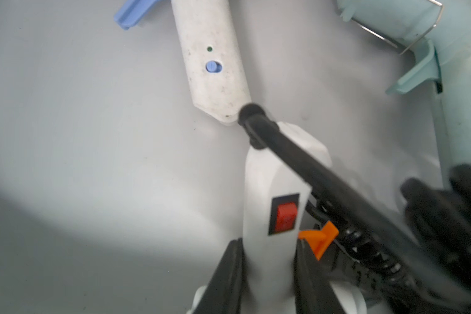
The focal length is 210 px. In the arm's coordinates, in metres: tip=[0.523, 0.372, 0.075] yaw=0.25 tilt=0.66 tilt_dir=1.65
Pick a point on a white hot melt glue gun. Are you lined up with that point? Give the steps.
White hot melt glue gun: pixel (274, 181)
Going straight down, the gripper lands at: (268, 251)
Offset right in the image ≈ -0.003 m
Offset up in the image ≈ 0.031 m
Image right, in the arm's axes = (cos(yaw), sin(yaw)) = (cos(0.25), sin(0.25)) = (0.969, 0.247)
Image up, in the arm's axes = (-sin(yaw), cos(yaw)) = (-0.247, 0.969)
Move = offset right * image right + offset up * image up = -0.003 * (0.969, 0.247) + 0.031 * (-0.247, 0.969) = (-0.011, 0.029) m
Goal = tip + move = (0.523, 0.372) + (-0.011, 0.029) = (0.512, 0.401) m
Distance to move = sqrt((-0.011)^2 + 0.029^2) = 0.031 m
Lined up (within 0.02 m)? 0.031 >= 0.02, so no
